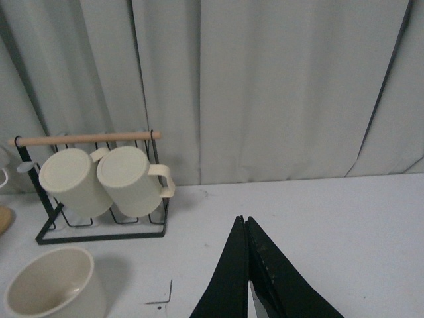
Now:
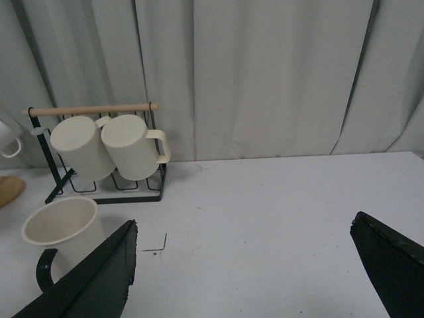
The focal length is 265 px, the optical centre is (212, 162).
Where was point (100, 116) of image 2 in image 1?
[96, 146]
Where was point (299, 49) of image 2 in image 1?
[318, 68]
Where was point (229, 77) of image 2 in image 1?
[239, 98]
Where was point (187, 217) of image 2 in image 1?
[194, 258]
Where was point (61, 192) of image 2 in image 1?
[53, 226]
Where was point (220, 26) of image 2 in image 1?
[231, 44]
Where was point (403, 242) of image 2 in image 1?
on the gripper
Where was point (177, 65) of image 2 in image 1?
[181, 87]
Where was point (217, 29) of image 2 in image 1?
[227, 47]
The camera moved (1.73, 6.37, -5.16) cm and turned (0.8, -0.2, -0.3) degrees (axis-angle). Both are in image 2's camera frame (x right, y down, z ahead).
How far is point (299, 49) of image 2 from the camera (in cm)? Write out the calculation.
In image 1: (318, 68)
Lens distortion: small
Without the rotation = (318, 68) rotated by (-0.8, 0.2, 0.3) degrees = (319, 73)
Shift in y = 73 − 49 = 24 px
Pixels from centre = 73 − 162 = -89 px
Depth = (focal length × move down − pixels from centre × move ahead) / shift = (265 × 6.37 − (-89) × (-5.16)) / 24 = (1688.05 − 459.24) / 24 = 1228.81 / 24 = 51.2 cm
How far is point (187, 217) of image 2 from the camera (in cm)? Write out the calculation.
In image 1: (194, 258)
Lens distortion: small
Without the rotation = (194, 258) rotated by (-0.8, 0.2, 0.3) degrees = (194, 262)
Shift in y = 262 − 217 = 45 px
Pixels from centre = 262 − 162 = 100 px
Depth = (focal length × move down − pixels from centre × move ahead) / shift = (265 × 6.37 − 100 × (-5.16)) / 45 = (1688.05 − (-516)) / 45 = 2204.05 / 45 = 49.0 cm
